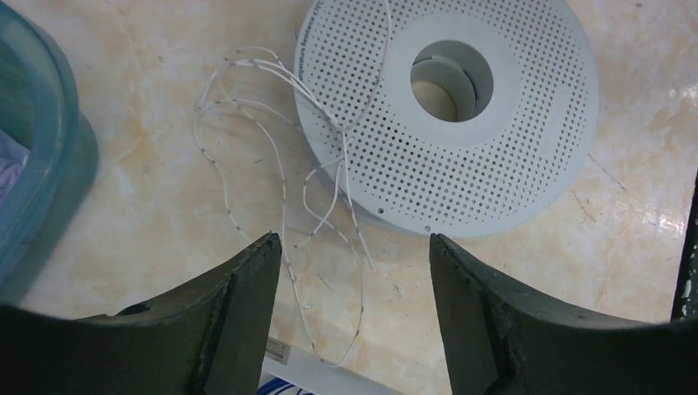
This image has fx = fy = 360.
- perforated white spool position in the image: 494,156
